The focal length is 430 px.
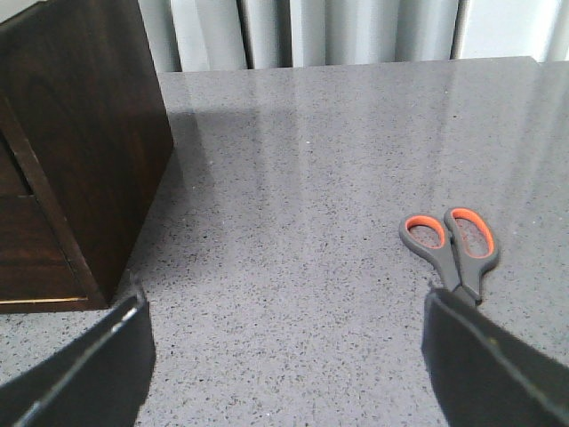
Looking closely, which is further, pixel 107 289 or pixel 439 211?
pixel 439 211

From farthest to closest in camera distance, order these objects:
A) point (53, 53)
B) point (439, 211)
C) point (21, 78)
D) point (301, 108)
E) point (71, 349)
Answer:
point (301, 108), point (439, 211), point (53, 53), point (21, 78), point (71, 349)

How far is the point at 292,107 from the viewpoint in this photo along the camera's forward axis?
0.604m

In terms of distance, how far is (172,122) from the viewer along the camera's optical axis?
58.9cm

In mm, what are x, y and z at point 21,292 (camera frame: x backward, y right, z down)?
(-329, -200, 66)

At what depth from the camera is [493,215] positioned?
0.401 meters

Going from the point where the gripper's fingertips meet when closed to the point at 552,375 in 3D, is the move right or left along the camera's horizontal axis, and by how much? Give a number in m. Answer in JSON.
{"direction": "right", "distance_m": 0.044}

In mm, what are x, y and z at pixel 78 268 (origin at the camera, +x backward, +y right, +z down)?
(-314, -150, 46)

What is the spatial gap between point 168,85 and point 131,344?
63.7cm

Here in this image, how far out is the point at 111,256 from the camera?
1.148 ft

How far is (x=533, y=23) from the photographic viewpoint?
65.1 centimetres

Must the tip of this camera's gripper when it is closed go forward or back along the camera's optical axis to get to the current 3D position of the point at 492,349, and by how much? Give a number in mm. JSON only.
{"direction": "back", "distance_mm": 34}

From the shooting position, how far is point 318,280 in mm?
353

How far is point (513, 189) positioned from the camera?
16.88 inches

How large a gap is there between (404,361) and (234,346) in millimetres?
117

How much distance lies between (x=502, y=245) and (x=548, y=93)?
0.321 m

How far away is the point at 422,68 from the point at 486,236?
38.5 centimetres

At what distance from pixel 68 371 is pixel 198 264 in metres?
0.301

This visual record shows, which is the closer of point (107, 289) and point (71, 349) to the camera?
point (71, 349)

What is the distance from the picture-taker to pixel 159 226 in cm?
41.8

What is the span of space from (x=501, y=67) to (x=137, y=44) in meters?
0.521

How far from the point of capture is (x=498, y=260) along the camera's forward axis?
1.176 feet

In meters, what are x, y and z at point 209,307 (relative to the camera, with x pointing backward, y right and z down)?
(-0.339, -0.061, 0.080)

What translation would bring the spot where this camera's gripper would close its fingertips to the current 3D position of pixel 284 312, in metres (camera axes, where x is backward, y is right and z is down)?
(-0.214, -0.004, 0.051)

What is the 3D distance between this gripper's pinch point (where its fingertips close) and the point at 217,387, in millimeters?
198

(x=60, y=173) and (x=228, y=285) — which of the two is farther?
(x=228, y=285)

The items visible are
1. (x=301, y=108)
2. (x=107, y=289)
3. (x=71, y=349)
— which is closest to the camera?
(x=71, y=349)
